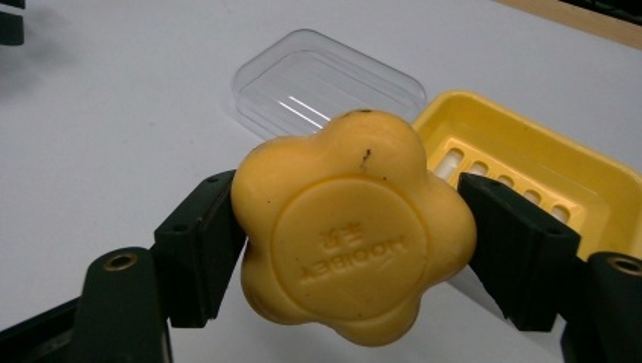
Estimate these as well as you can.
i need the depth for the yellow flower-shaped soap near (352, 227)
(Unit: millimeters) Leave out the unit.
71
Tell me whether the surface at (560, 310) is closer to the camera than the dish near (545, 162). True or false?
true
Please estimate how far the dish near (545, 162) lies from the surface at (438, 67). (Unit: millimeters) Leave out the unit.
123
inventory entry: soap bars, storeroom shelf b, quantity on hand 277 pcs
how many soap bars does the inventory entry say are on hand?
277 pcs
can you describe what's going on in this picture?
a black gripper is holding a flower-shaped yellow soap between its two fingers. behind it on a pale tabletop are a yellow tray with slots in the bottom and a clear plastic lid or tray.
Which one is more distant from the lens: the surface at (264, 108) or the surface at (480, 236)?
surface at (264, 108)
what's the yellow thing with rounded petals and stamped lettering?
a bar of soap
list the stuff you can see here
soap, yellow slotted tray, clear plastic lid or tray, black gripper, pale tabletop
